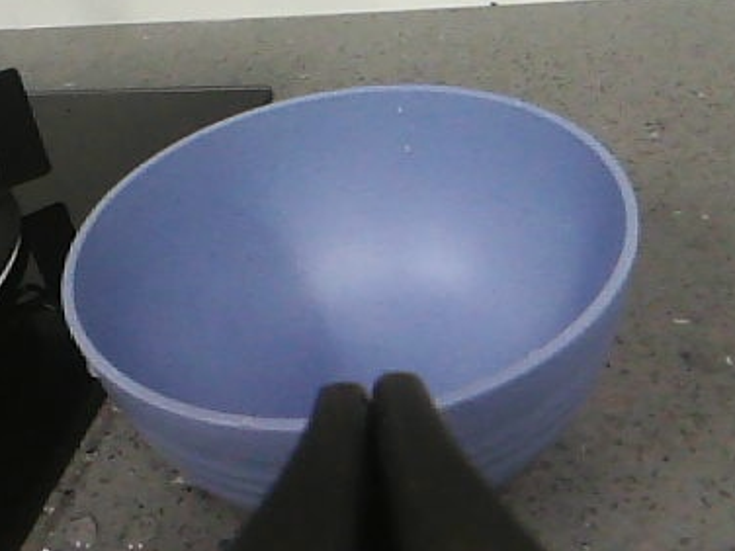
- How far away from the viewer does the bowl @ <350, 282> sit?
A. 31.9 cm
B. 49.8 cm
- A
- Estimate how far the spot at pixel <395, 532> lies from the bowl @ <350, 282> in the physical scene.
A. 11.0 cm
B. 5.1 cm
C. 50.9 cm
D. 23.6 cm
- D
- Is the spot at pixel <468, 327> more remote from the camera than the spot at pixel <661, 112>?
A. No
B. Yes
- A
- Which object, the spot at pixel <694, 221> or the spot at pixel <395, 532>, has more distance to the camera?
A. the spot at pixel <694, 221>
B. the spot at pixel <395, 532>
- A
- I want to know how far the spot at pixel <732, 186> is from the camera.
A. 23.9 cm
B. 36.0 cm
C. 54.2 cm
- B
